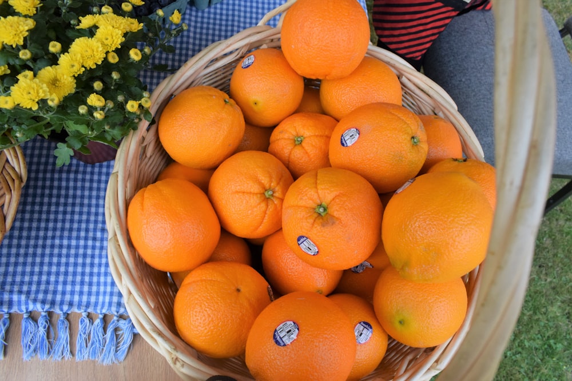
Q1. Give me the difference in range between the point at 306,12 and the orange at pixel 437,227, the first being farther. Reply in plain English.
A1. Measured from the camera, the point at 306,12 sits behind the orange at pixel 437,227 by 3.7 inches.

Q2. Which one is deeper in the image, the point at 501,248 or the dark flower pot at pixel 92,146? Reply in plain English.
A2. Depth comparison of the dark flower pot at pixel 92,146 and the point at 501,248: the farther is the dark flower pot at pixel 92,146.

Q3. How far into the scene is the point at 169,126, counting from the camera? Reply in plain English.
A3. The camera sees the point at 169,126 at a depth of 21.1 inches.

Q4. The point at 282,95: more than 50 inches from the lens or not?
A4. No.

Q5. What's the distance between the point at 501,248 and the point at 282,95? Reply in plain English.
A5. Measured point to point, the point at 501,248 and the point at 282,95 are 12.7 inches apart.

